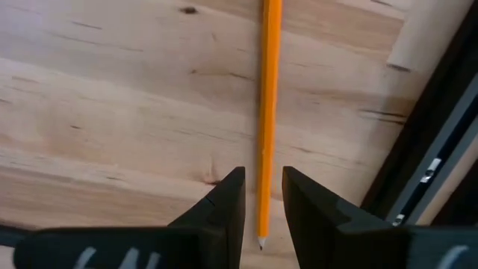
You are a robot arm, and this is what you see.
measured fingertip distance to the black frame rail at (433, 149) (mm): 89
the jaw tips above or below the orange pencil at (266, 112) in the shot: below
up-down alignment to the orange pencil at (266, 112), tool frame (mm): 22 up
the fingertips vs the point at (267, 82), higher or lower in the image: lower
